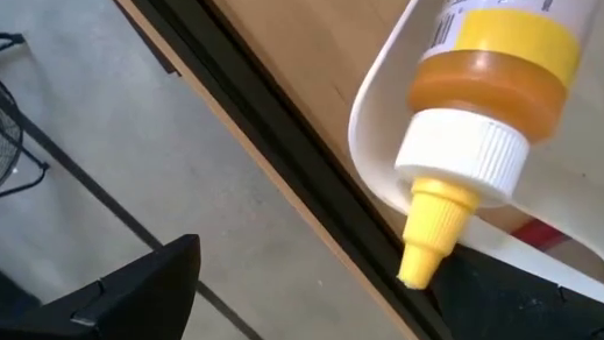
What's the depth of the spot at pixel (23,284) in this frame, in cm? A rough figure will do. roughly 191cm
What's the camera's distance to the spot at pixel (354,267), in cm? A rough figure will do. roughly 19cm
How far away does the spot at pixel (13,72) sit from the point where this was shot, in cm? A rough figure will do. roughly 120cm
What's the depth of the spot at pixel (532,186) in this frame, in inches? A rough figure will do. roughly 6in
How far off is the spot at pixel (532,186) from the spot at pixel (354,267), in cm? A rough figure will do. roughly 9cm
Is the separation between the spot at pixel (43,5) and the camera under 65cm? nope
